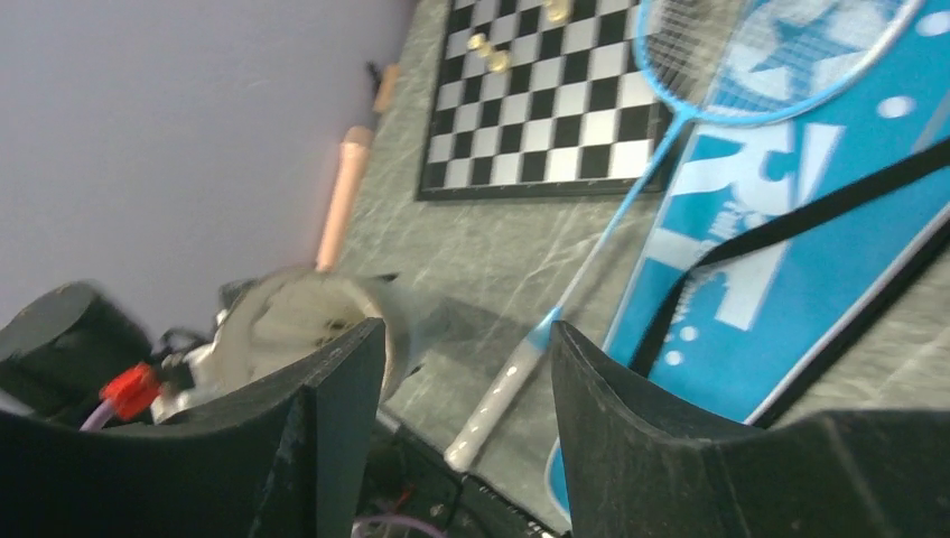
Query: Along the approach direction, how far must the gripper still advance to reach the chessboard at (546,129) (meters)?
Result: 0.367m
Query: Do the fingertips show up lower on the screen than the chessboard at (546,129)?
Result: Yes
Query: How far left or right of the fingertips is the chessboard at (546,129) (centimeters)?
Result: Right: 7.1cm
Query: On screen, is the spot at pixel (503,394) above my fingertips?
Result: No
